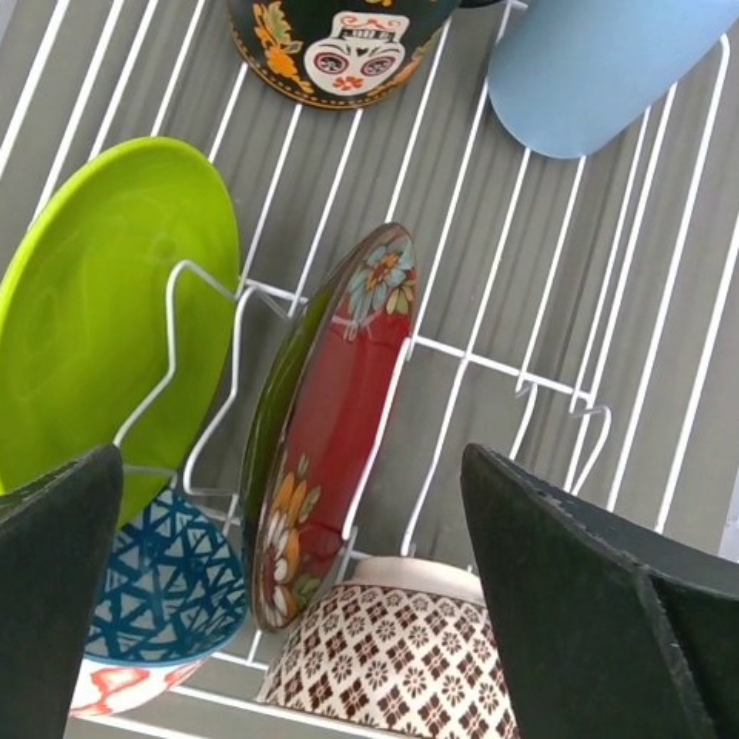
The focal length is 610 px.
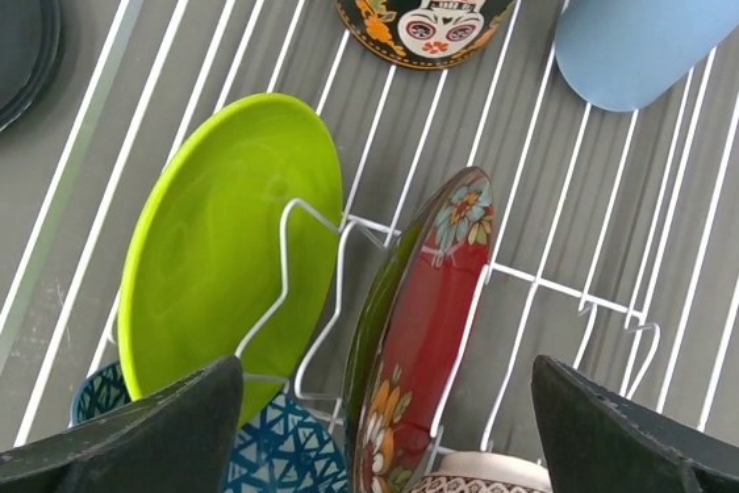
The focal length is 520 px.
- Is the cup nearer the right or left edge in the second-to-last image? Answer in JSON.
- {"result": "right"}
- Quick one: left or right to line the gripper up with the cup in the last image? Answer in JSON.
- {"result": "right"}
